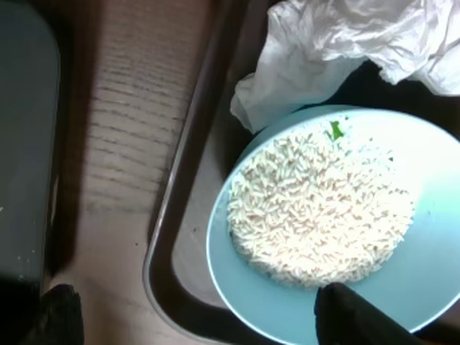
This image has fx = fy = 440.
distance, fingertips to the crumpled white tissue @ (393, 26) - 13 cm
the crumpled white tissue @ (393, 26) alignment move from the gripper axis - right 7 cm / up 4 cm
